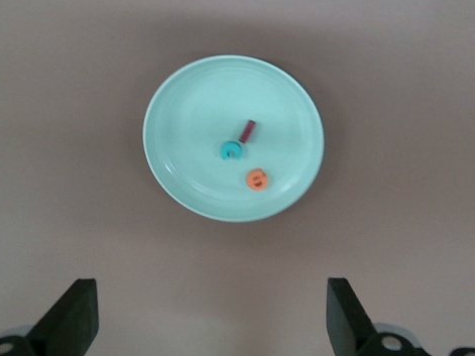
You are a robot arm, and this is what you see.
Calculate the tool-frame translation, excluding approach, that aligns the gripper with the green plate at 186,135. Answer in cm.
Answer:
5cm to the left, then 4cm up
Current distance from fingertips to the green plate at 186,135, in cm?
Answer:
29cm
